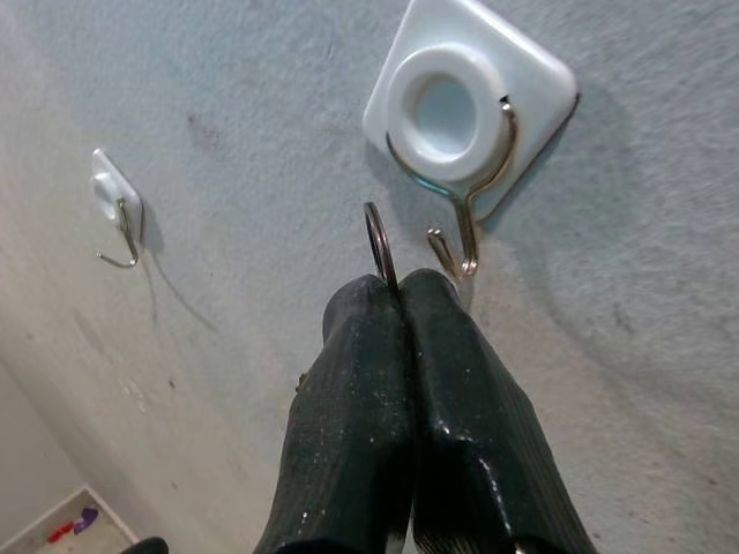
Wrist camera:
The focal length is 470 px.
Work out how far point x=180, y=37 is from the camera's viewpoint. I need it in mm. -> 157mm
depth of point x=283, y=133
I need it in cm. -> 14.6cm
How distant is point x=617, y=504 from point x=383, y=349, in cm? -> 10.1cm
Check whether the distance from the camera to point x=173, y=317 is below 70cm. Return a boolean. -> true
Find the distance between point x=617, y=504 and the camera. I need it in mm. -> 126mm
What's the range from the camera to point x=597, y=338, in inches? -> 4.2in
